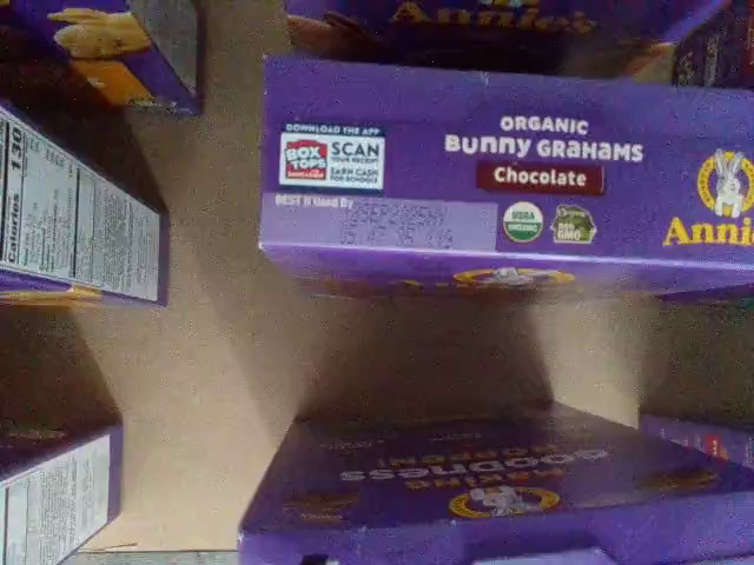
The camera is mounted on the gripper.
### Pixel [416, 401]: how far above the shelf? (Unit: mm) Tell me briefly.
Measured up from the shelf, pixel [416, 401] is at 0 mm.

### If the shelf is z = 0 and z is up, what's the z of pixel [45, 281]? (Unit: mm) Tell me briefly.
Pixel [45, 281] is 149 mm above the shelf.

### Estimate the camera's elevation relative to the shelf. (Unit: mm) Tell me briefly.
The lens's height over the shelf is 368 mm.

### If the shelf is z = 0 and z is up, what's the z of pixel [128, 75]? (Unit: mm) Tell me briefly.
Measured up from the shelf, pixel [128, 75] is at 61 mm.

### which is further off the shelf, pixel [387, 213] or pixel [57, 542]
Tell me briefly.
Of pixel [387, 213] and pixel [57, 542], pixel [387, 213] is higher.

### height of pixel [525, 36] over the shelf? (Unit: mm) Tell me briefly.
Measured up from the shelf, pixel [525, 36] is at 134 mm.

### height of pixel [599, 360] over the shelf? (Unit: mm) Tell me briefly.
Measured up from the shelf, pixel [599, 360] is at 0 mm.

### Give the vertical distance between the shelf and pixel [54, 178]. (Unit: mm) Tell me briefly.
Pixel [54, 178] is 146 mm above the shelf.

